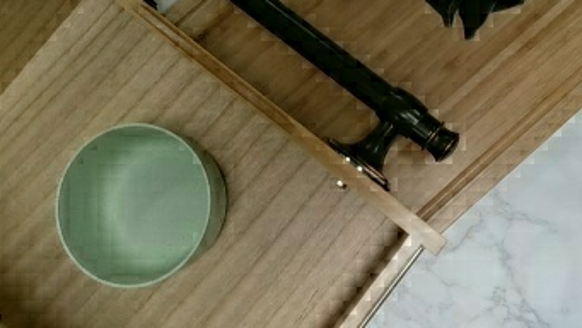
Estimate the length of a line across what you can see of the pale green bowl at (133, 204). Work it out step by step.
Real size ~ 11.2 cm
Opposite edges: (77, 265), (197, 146)
Size in pixels = sqrt((197 - 77)**2 + (265 - 146)**2) = 169 px
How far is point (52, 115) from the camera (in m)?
0.431
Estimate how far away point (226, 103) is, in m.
0.422
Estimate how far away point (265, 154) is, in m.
0.415
